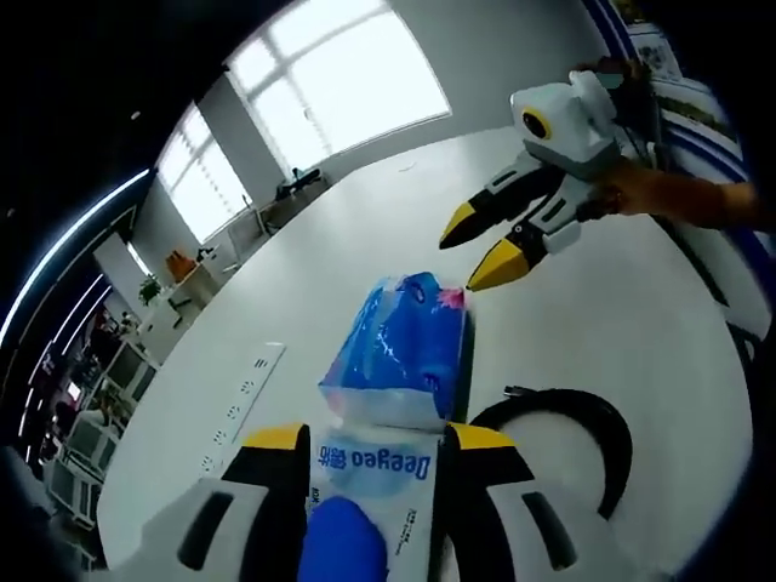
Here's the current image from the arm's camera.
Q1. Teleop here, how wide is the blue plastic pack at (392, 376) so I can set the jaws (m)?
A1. 0.086 meters wide.

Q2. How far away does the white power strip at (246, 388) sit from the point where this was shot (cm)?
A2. About 31.3 centimeters from the camera.

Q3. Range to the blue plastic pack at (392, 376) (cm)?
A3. Around 16.4 centimeters.

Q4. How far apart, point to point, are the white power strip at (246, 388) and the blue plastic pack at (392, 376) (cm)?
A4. The distance is about 25.5 centimeters.

